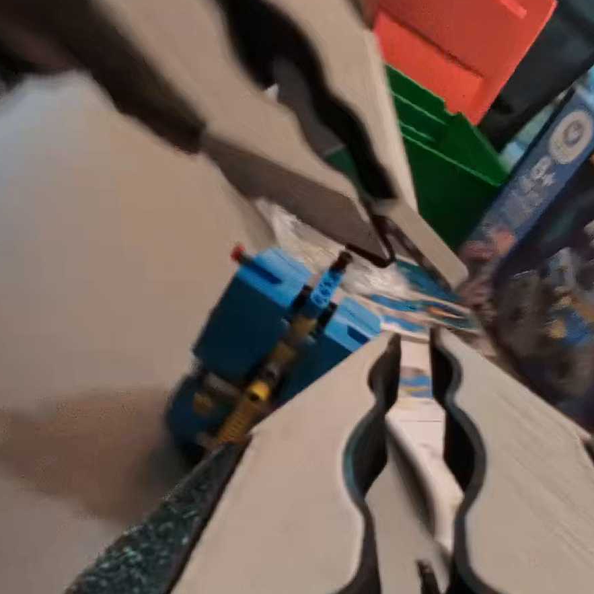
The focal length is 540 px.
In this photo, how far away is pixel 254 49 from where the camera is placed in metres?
0.201

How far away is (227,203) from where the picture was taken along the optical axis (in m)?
0.493

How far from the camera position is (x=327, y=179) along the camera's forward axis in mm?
171

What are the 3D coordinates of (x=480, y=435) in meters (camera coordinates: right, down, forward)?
(0.032, 0.024, 0.088)

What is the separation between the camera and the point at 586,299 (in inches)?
17.94

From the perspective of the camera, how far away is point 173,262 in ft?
1.319

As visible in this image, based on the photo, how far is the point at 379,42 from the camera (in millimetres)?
705

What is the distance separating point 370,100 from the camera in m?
0.178

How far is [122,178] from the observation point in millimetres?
447

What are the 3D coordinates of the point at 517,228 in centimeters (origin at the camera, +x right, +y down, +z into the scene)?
(22.9, -6.9, 53.9)

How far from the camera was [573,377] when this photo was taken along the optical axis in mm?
458
